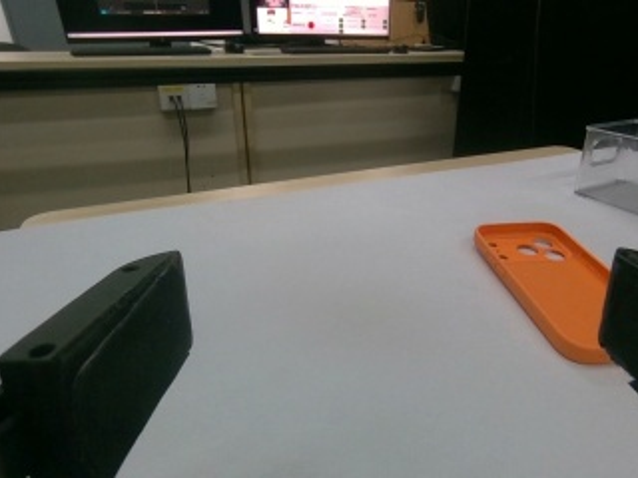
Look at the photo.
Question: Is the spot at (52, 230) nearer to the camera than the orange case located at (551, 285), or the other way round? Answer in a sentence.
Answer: Of the orange case located at (551, 285) and the spot at (52, 230), the camera is closer to the orange case located at (551, 285).

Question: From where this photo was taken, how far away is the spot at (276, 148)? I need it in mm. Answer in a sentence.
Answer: From where the picture was taken, the spot at (276, 148) is about 1616 millimetres away.

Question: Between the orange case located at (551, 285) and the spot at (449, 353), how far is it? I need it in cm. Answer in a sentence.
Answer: Between the spot at (449, 353) and the orange case located at (551, 285), the distance is 10.9 centimetres.

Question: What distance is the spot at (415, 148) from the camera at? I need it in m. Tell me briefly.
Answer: The spot at (415, 148) sits 1.864 metres from the camera.

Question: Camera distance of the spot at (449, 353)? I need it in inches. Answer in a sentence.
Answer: From the lens, the spot at (449, 353) is about 9.3 inches away.

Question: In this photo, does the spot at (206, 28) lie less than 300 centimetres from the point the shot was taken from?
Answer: yes

